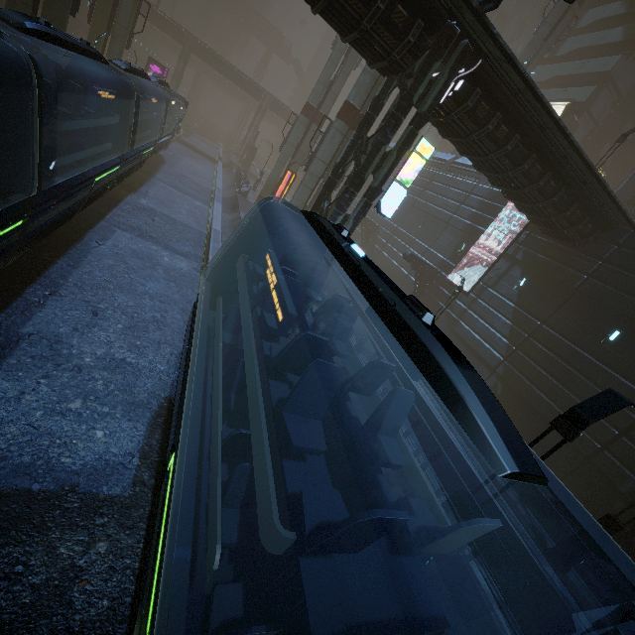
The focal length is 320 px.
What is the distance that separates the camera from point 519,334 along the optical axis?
730 inches

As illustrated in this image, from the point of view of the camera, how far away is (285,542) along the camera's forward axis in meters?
2.39

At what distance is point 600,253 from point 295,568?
20522mm

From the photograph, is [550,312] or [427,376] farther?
[550,312]

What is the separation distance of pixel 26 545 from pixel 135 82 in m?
23.1

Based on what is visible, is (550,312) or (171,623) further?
(550,312)

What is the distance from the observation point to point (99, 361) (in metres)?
8.45

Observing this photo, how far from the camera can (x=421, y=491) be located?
153 inches

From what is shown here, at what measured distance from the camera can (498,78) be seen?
11.2 metres

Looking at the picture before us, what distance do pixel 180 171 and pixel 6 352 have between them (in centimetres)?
2872

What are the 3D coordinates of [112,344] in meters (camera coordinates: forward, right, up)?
(9.14, -5.90, -0.79)

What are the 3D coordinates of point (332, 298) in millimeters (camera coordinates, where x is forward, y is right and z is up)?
(5996, 290, 365)

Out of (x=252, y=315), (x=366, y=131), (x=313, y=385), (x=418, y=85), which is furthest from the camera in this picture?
(x=366, y=131)

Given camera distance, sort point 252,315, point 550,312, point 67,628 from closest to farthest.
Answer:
point 67,628 < point 252,315 < point 550,312

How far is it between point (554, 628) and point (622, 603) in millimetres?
5298

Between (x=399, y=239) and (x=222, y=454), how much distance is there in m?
30.0

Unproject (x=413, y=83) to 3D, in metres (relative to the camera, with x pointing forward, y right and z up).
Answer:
(11.22, 3.38, 8.26)

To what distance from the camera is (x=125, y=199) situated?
18.0m

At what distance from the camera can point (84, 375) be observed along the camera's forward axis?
7.88 m

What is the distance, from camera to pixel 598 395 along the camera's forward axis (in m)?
5.28

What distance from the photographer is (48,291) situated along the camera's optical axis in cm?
943

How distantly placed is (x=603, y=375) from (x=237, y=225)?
76.2ft

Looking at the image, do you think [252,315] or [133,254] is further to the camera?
[133,254]
